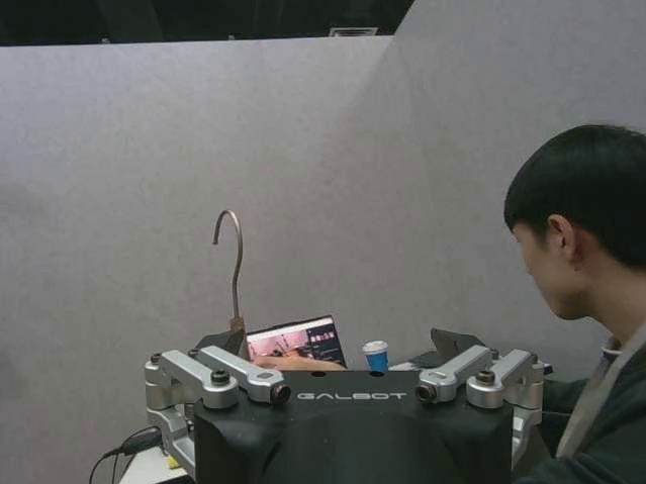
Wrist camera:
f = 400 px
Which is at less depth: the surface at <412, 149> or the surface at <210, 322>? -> surface at <210, 322>
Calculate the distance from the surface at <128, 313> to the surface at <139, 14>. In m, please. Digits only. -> 2.98
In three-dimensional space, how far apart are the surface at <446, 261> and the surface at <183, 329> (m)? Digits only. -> 1.09
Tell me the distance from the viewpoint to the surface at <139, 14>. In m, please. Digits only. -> 3.26
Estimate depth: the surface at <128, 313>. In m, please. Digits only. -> 1.37
